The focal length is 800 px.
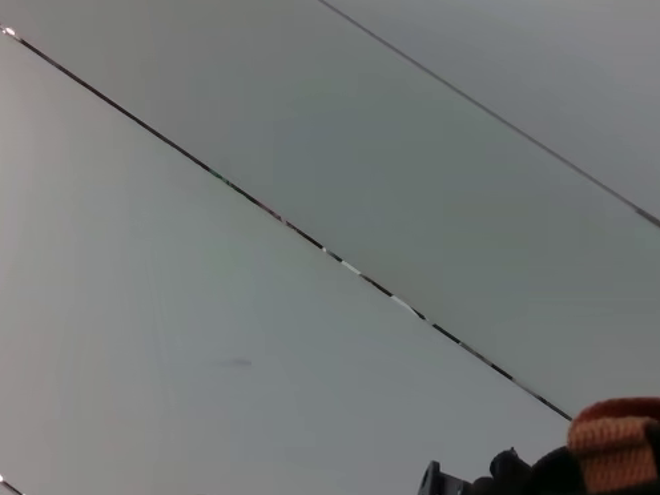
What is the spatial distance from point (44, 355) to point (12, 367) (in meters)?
0.034

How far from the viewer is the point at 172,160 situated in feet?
3.239

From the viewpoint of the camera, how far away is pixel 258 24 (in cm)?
68.1

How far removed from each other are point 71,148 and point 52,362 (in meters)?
0.258

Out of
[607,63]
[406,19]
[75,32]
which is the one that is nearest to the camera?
[607,63]

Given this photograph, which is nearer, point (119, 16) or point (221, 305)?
point (119, 16)

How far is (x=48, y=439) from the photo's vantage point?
87.6 centimetres

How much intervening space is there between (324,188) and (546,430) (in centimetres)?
38.1

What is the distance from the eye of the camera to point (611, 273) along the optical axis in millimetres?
648

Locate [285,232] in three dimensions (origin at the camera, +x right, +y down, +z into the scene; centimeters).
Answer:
(-5.4, -1.8, 97.0)

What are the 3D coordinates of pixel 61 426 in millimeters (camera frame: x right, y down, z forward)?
(-284, 190, 881)

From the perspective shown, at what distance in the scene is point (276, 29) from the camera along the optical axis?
671 millimetres

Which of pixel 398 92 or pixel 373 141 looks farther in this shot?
pixel 373 141

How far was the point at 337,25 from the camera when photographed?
2.020 feet

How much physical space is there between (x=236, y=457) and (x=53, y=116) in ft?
1.521

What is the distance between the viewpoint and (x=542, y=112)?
0.549 m

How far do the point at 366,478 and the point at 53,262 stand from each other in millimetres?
427

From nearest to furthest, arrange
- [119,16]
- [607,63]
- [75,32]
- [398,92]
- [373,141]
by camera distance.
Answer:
[607,63] < [398,92] < [373,141] < [119,16] < [75,32]

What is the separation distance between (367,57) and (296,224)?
0.364 metres

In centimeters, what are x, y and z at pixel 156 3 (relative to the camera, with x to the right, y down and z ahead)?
(-16.1, -22.8, 75.9)

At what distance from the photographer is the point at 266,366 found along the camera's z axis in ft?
3.007

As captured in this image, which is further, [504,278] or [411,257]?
[411,257]

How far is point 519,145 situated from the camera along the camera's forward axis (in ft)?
1.943
